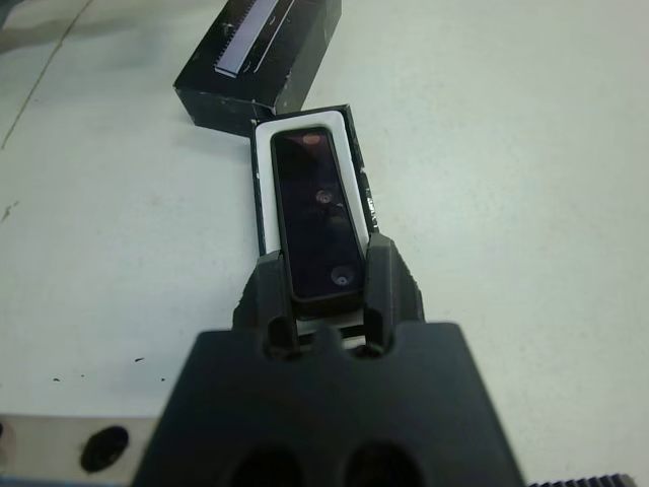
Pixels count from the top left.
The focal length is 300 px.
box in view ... yes
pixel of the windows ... no windows visible
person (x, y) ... person not found
